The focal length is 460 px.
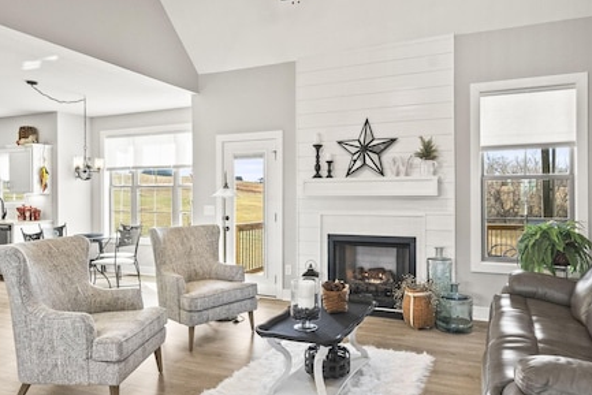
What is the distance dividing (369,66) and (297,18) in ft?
3.10

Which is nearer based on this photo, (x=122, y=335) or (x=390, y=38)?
(x=122, y=335)

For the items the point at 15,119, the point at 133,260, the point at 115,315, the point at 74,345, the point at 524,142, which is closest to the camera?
the point at 74,345

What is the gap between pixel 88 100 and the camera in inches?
264

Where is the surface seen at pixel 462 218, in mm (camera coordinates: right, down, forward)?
(1690, 207, 4565)

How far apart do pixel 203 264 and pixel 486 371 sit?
9.81 ft

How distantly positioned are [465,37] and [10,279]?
171 inches

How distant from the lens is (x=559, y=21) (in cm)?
418

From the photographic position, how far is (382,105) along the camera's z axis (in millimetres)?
4928

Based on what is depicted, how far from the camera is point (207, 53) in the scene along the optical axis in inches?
227

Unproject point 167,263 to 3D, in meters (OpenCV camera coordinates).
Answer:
(-1.14, 0.59, 4.16)

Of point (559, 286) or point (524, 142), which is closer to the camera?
point (559, 286)

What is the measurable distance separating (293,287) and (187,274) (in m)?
1.79

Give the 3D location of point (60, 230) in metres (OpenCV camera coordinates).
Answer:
(-3.19, 0.45, 6.40)

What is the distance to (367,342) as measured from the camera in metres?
3.93

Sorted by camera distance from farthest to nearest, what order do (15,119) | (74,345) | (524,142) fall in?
(15,119)
(524,142)
(74,345)

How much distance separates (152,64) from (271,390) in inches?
156

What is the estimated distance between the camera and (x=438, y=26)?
15.1 feet

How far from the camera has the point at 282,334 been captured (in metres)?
2.70

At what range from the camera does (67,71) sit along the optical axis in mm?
5211

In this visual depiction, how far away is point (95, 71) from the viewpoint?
5.11 meters

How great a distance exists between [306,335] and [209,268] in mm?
2035
